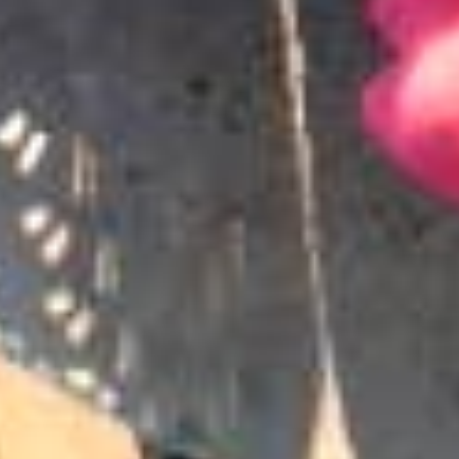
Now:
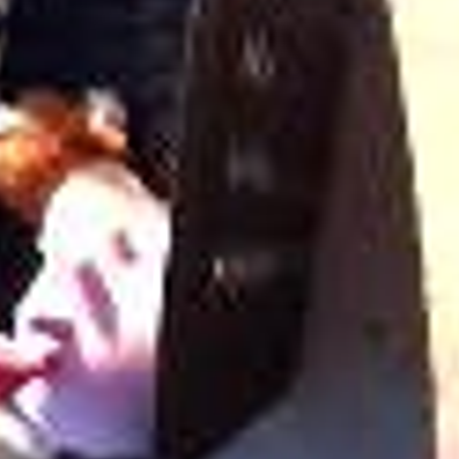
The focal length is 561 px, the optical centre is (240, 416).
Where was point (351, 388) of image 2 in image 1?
out of view
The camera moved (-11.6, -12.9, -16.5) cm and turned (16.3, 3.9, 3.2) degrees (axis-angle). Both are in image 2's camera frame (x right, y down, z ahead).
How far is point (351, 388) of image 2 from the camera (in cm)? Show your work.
In image 1: out of view, so can't triangulate
Estimated depth: about 30.2 cm
